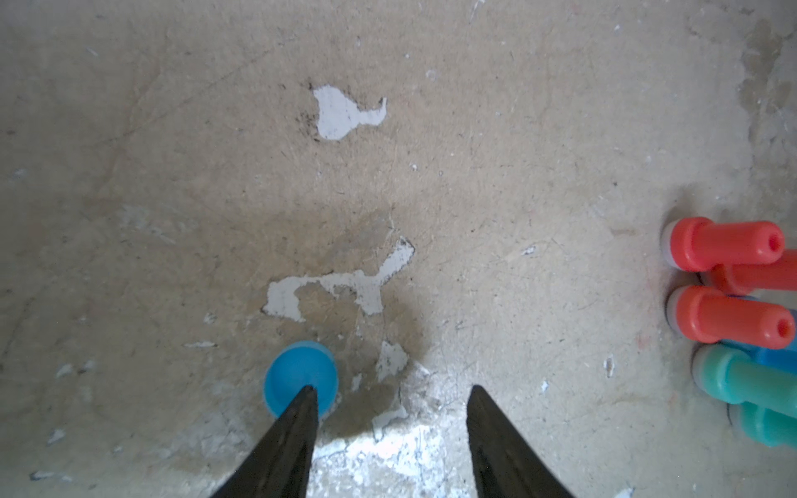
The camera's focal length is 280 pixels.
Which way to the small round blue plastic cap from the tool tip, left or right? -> Left, that's it.
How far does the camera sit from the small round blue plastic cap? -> The camera is 9.9 centimetres from the small round blue plastic cap.
